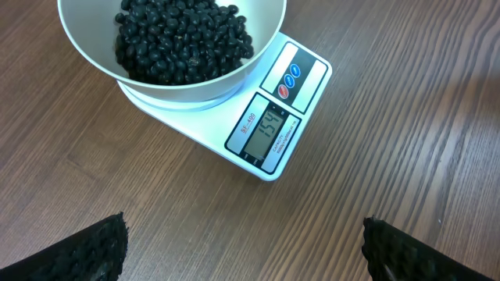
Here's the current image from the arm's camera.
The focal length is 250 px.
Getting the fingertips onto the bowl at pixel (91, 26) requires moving 12.8 cm left, 6.6 cm up and 15.0 cm forward.
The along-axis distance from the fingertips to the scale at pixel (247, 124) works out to 16.4 cm.
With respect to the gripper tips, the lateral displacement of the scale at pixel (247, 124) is 0.3 cm left.
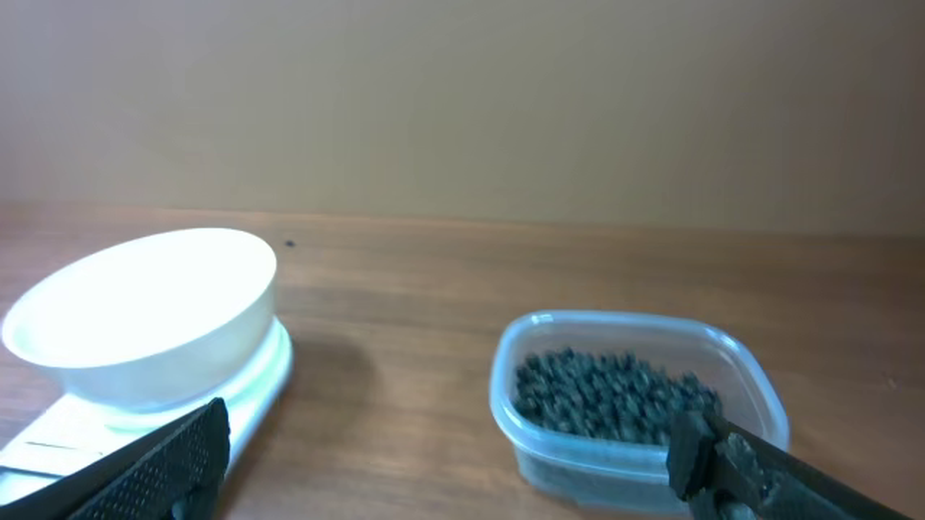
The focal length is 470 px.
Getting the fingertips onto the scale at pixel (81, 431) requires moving 26.0 cm left, 17.0 cm down and 16.8 cm forward.
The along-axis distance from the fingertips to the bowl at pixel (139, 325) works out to 25.2 cm.
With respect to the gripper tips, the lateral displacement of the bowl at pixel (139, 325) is 26.4 cm left.
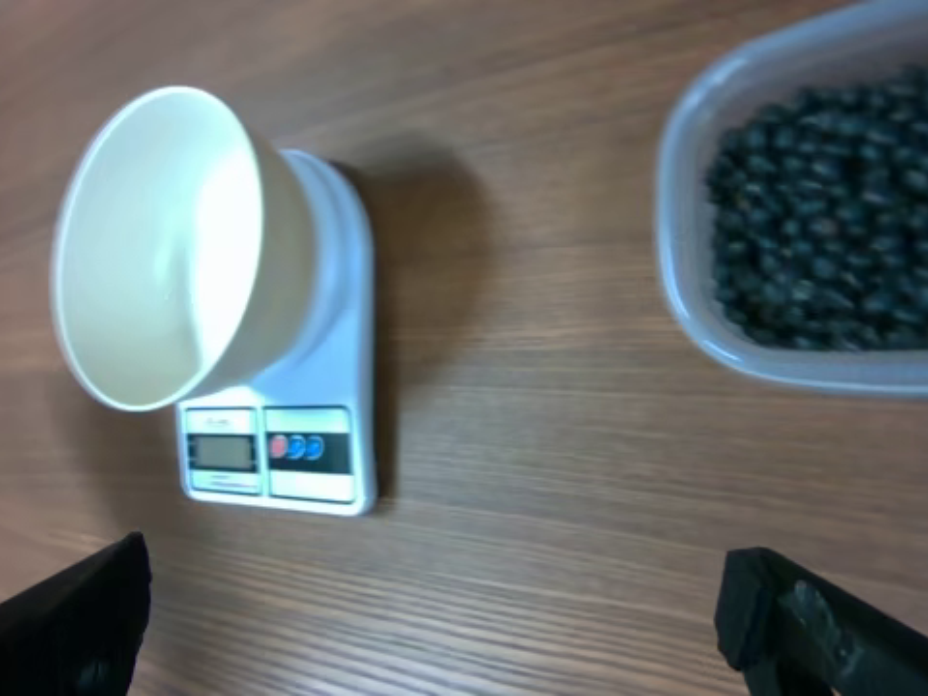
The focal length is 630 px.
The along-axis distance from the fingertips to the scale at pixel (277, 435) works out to 24.6 cm.
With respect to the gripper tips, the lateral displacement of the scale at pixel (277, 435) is 10.1 cm left.
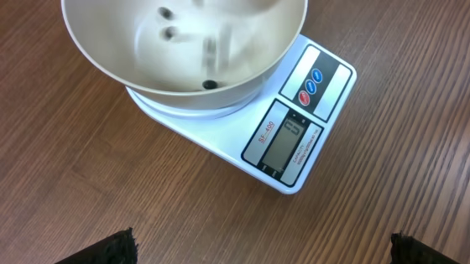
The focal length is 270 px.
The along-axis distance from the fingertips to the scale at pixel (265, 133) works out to 16.4 cm.
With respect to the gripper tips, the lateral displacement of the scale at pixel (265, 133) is 0.3 cm left.
